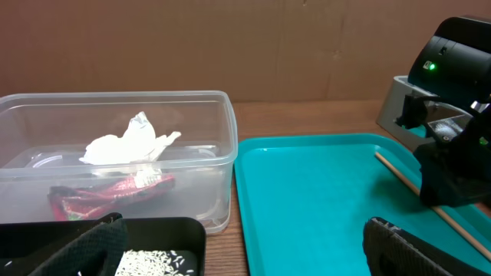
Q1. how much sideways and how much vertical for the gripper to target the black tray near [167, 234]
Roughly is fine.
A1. Left 3 inches, down 5 inches

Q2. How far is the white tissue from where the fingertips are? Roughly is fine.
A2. 11 inches

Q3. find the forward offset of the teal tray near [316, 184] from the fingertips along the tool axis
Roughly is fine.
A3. 9 inches

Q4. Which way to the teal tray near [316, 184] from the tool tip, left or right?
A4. Right

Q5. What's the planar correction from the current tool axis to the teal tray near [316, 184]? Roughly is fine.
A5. Right 4 inches, down 6 inches

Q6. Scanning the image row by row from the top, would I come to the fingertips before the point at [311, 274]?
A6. Yes

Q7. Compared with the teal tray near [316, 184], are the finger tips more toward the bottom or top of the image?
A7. Bottom

